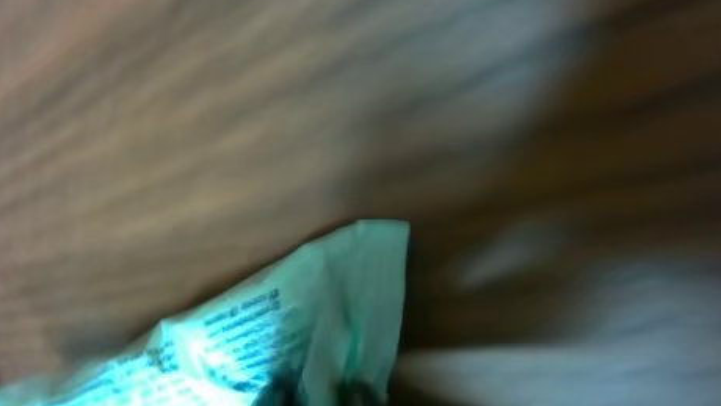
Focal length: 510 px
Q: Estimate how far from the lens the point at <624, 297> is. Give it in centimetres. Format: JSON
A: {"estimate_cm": 8.1}
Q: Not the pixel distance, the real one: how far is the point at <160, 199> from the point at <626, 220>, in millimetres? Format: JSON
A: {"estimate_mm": 88}
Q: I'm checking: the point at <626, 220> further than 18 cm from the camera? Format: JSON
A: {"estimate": false}
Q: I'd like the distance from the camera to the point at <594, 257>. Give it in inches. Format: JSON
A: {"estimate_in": 3.1}
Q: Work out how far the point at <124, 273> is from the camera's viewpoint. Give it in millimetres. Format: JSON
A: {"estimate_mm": 123}
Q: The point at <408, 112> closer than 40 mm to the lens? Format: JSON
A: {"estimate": false}
